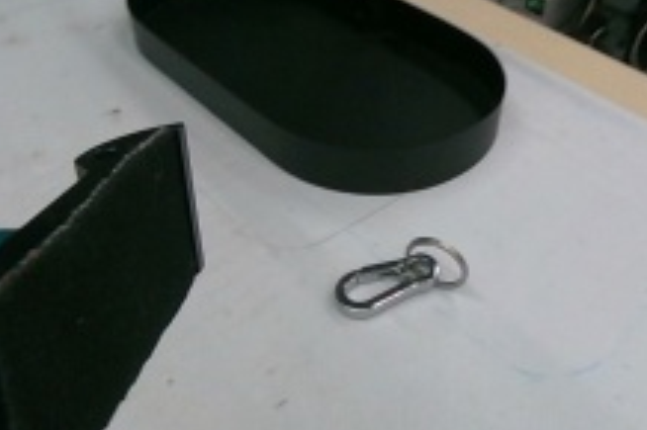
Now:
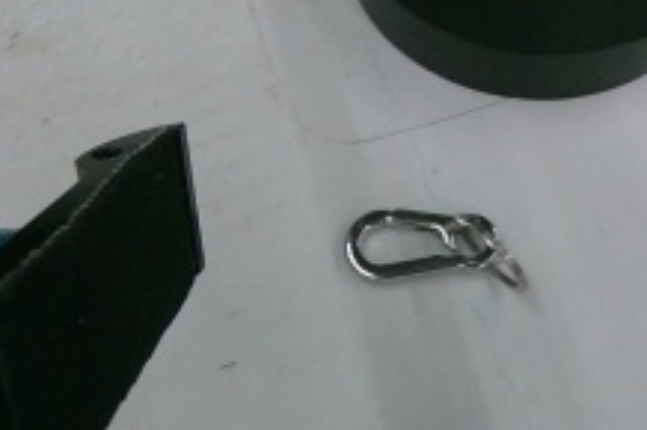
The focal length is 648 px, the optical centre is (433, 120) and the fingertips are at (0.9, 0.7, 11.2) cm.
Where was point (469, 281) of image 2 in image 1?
[427, 296]
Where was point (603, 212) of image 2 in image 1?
[492, 235]
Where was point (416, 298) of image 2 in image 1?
[396, 317]
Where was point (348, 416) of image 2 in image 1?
[384, 401]
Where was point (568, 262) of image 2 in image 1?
[484, 266]
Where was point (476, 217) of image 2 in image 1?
[418, 254]
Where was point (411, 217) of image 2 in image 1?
[374, 269]
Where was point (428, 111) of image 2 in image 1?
[355, 214]
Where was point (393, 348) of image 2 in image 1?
[395, 350]
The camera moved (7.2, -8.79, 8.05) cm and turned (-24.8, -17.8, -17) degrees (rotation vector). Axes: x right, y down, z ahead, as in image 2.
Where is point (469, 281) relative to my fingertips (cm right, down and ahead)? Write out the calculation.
Match in image 1: (427, 296)
Lens distortion: small
Without the rotation = (427, 296) rotated by (24.8, 17.8, 17) degrees = (622, 35)
Parallax in y = 35 - 281 = -246 px
Pixels from centre = 35 - 120 = -85 px
Depth = (focal length * move down - pixels from centre * move ahead) / parallax = (648 * (-8.79) - (-85) * 8.05) / (-246) = (-5695.92 - (-684.25)) / (-246) = -5011.67 / (-246) = 20.4 cm
Right of the camera = (x - centre x) * depth / focal length = (469 - 433) * 20.4 / 648 = 1.1 cm
Down from the camera = (y - centre y) * depth / focal length = (281 - 120) * 20.4 / 648 = 5.1 cm
Offset = (right, down, depth) - fingertips = (1.1, 5.1, 20.4) - (0.9, 0.7, 11.2) = (0.2, 4.4, 9.2) cm
Between the fingers? no
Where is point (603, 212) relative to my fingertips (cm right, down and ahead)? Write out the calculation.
Match in image 1: (492, 235)
Lens distortion: small
Without the rotation = (492, 235) rotated by (24.8, 17.8, 17) degrees = (714, -4)
Parallax in y = -4 - 212 = -216 px
Pixels from centre = -4 - 120 = -124 px
Depth = (focal length * move down - pixels from centre * move ahead) / parallax = (648 * (-8.79) - (-124) * 8.05) / (-216) = (-5695.92 - (-998.2)) / (-216) = -4697.72 / (-216) = 21.7 cm
Right of the camera = (x - centre x) * depth / focal length = (603 - 433) * 21.7 / 648 = 5.7 cm
Down from the camera = (y - centre y) * depth / focal length = (212 - 120) * 21.7 / 648 = 3.1 cm
Offset = (right, down, depth) - fingertips = (5.7, 3.1, 21.7) - (0.9, 0.7, 11.2) = (4.8, 2.4, 10.5) cm
Between the fingers? no
